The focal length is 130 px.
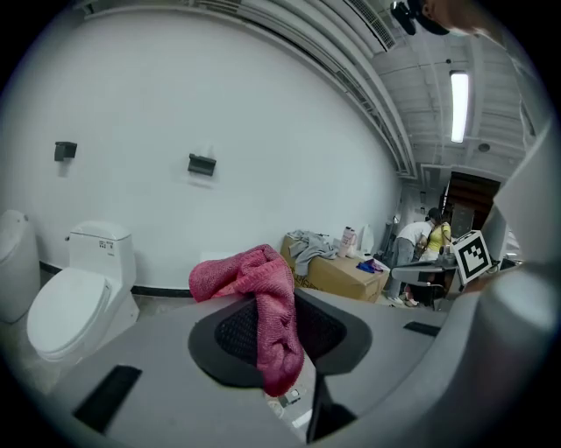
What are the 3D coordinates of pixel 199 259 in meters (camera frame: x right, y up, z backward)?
(-0.607, -0.267, -0.913)

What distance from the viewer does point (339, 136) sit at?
4.230ft

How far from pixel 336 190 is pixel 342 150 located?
0.488 metres

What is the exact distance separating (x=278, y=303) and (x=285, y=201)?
1.101 metres

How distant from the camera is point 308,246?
1000 mm

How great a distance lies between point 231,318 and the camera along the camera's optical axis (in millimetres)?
66

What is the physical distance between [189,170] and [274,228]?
0.805 meters

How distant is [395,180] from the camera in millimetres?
2624

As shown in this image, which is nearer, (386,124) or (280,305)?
(280,305)

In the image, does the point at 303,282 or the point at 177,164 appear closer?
the point at 177,164

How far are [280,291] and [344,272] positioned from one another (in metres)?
0.763

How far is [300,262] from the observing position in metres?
0.927

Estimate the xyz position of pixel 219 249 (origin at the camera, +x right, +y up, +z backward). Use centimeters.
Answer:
(-46.2, -19.7, -97.8)

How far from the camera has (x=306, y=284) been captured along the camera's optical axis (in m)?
0.914

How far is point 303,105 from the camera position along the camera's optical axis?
973 mm

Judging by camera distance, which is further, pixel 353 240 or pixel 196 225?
pixel 353 240

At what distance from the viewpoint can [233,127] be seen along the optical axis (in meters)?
0.776

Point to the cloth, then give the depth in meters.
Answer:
(262, 297), 0.089 meters
